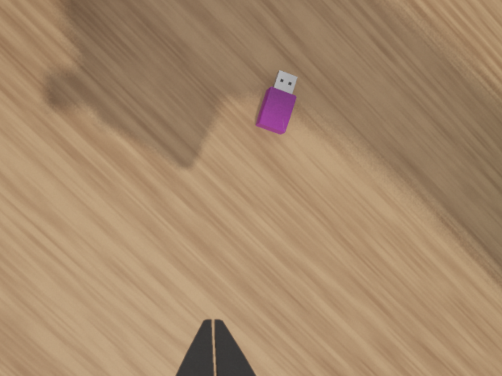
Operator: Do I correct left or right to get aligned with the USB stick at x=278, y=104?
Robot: right
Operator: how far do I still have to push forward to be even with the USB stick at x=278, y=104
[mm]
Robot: 113 mm
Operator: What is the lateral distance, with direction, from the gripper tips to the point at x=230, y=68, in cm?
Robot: 1.3 cm to the right
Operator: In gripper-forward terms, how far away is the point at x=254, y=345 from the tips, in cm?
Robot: 8.2 cm
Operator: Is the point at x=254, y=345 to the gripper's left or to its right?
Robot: right
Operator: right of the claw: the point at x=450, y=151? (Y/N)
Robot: Y
